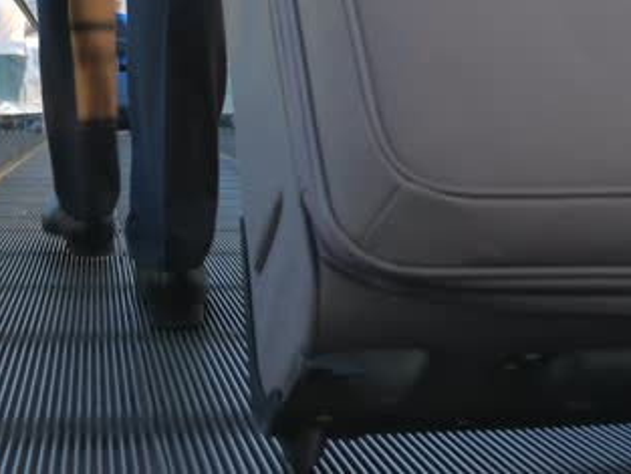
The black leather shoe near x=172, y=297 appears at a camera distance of 155.3 cm.
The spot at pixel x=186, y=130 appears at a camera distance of 147.6 cm.
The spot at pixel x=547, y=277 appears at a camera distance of 86.1 cm.
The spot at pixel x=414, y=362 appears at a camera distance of 90.8 cm.
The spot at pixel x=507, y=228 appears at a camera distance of 85.6 cm.
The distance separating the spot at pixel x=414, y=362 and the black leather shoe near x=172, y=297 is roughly 69.4 cm.
